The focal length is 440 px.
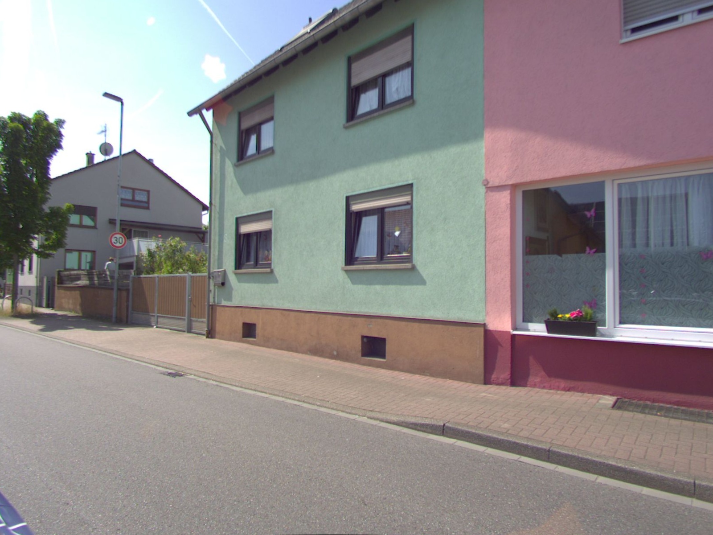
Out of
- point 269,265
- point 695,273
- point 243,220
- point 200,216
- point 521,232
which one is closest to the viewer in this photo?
point 695,273

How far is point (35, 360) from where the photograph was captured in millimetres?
8577

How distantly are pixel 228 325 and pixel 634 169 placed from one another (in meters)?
8.85

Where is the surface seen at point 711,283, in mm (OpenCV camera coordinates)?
(3907, 168, 5113)

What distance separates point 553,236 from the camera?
7.08 meters

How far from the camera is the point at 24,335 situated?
13003 millimetres

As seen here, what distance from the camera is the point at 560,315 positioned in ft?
19.6

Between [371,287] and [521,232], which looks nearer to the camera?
[521,232]

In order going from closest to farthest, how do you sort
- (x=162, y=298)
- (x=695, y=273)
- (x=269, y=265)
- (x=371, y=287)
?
1. (x=695, y=273)
2. (x=371, y=287)
3. (x=269, y=265)
4. (x=162, y=298)

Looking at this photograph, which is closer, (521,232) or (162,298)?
(521,232)

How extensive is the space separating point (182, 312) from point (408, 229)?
26.7 ft

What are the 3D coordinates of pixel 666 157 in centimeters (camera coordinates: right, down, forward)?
(347, -121, 517)

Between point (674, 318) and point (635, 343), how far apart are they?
0.56 meters

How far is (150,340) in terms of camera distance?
11.7 meters

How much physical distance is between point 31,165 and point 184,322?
11.3 meters

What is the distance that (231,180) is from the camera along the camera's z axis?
439 inches

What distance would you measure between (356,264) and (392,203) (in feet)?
4.28

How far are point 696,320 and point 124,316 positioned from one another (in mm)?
15866

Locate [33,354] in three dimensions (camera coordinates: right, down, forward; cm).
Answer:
(-703, 184, 933)

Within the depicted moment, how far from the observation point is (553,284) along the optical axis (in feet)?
19.8

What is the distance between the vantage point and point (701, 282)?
5176 millimetres

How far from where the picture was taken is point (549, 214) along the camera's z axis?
680cm

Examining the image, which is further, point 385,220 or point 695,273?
point 385,220
